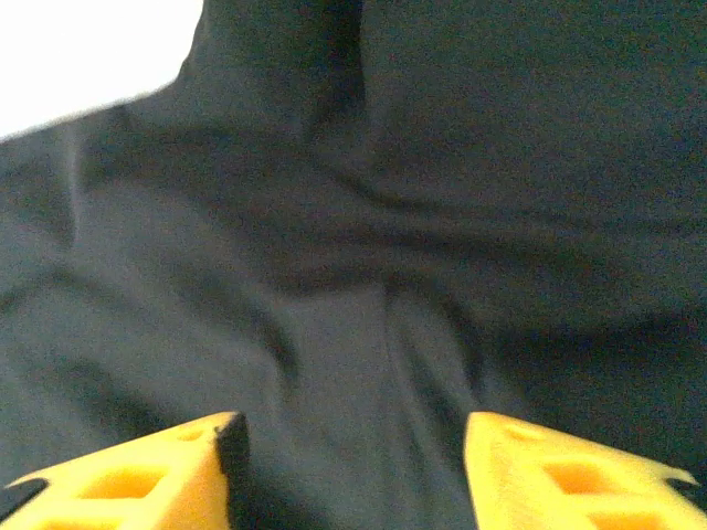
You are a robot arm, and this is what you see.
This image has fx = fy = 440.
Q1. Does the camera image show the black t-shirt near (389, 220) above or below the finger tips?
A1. above

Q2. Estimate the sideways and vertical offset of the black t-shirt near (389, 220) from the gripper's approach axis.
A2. right 0.009 meters, up 0.032 meters

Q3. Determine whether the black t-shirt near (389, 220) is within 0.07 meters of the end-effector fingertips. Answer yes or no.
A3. yes

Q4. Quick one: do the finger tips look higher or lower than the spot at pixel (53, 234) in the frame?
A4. lower

